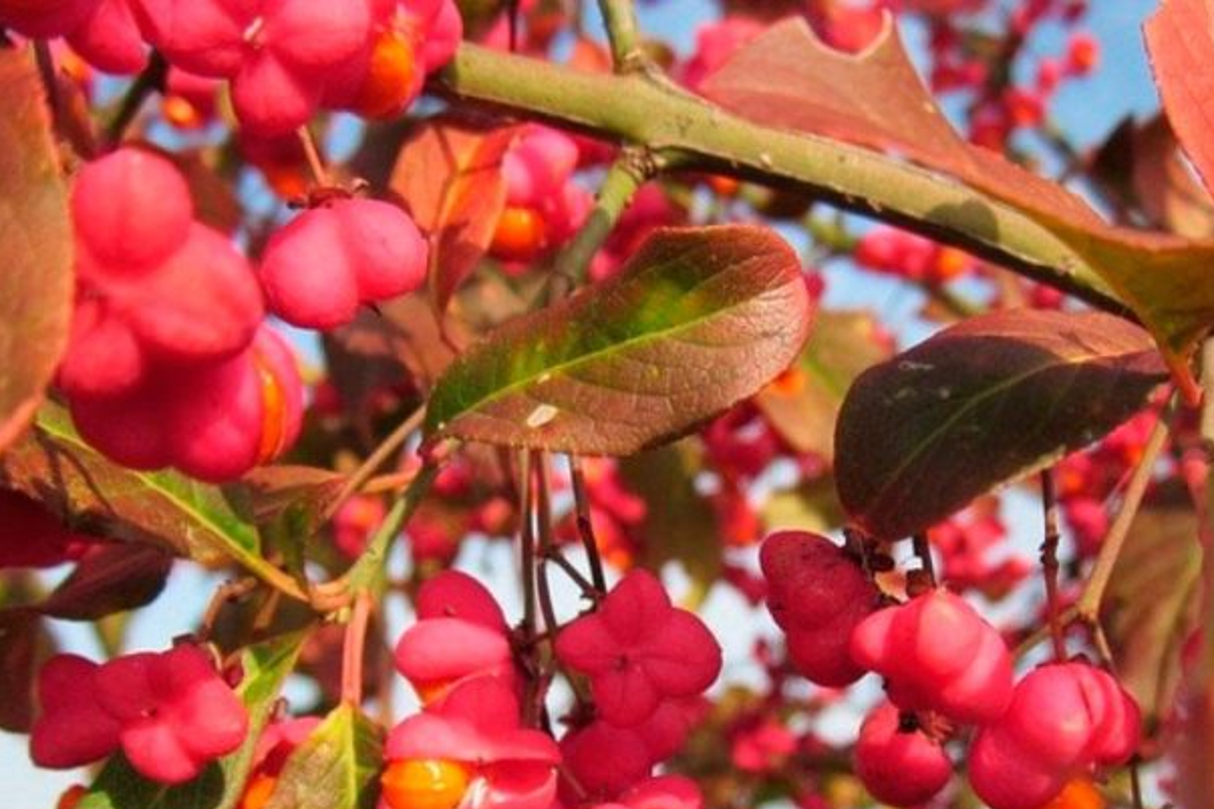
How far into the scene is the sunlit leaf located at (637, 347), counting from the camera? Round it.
20 centimeters
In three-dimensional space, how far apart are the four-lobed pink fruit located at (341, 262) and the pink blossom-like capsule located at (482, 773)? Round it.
4 centimeters
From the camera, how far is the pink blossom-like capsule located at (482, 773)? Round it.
20 centimeters
